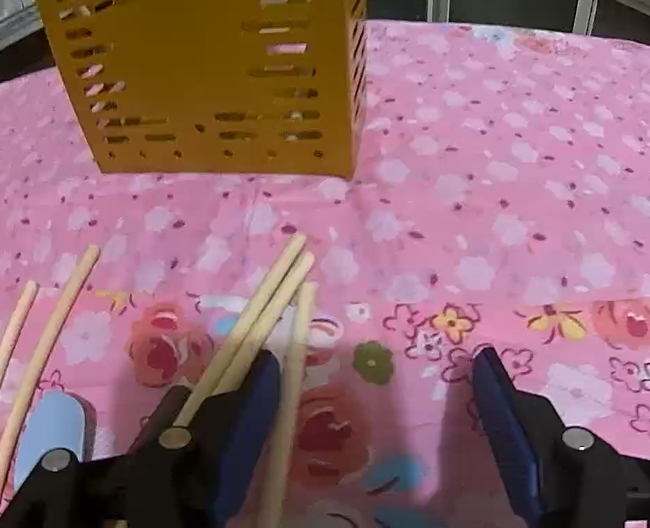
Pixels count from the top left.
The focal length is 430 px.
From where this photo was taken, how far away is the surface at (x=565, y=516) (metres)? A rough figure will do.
0.06

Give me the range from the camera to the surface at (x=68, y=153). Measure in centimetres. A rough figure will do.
24

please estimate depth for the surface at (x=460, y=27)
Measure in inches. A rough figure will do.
12

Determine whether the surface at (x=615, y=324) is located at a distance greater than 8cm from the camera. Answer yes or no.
Yes.

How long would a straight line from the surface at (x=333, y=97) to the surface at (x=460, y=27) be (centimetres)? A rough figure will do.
23

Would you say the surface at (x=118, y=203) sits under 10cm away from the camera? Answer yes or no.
No.

